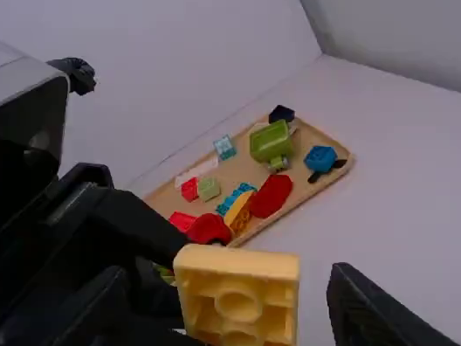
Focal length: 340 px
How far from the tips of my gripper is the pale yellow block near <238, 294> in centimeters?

0.5 cm

